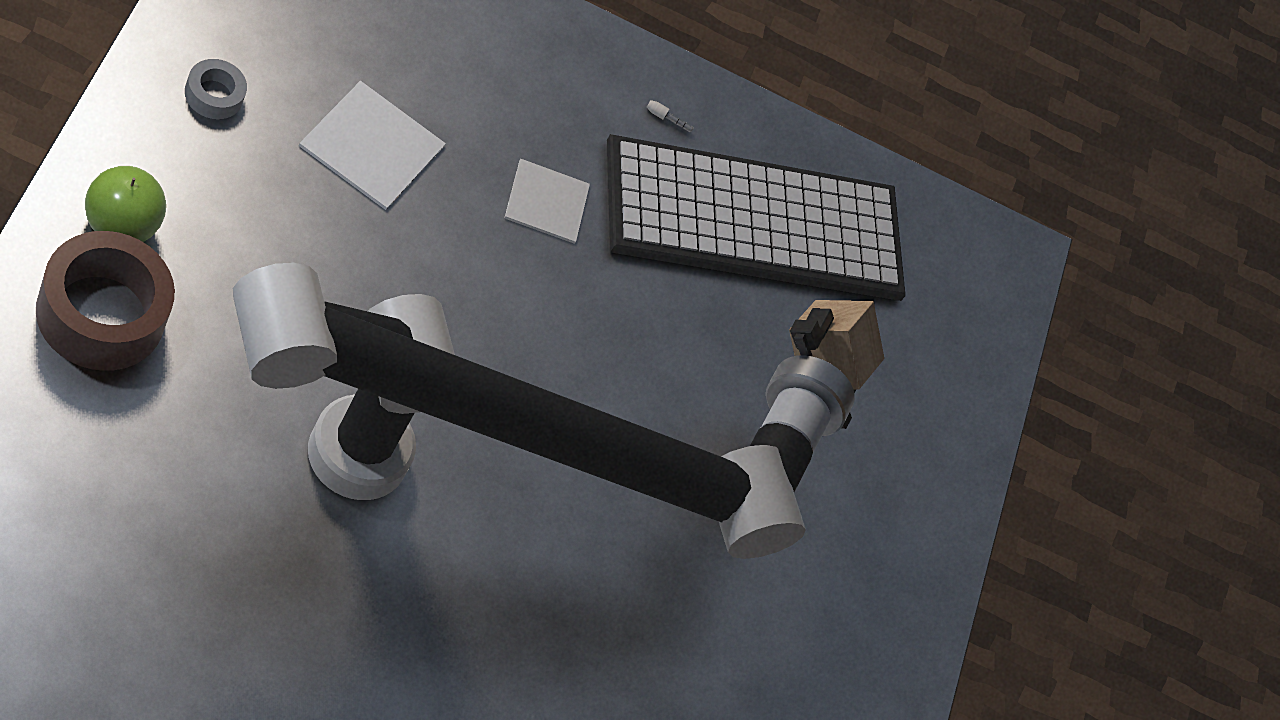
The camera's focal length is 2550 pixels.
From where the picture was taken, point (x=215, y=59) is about 2.33m away.
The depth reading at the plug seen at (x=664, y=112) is 2.49m.
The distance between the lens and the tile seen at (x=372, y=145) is 2.36m.
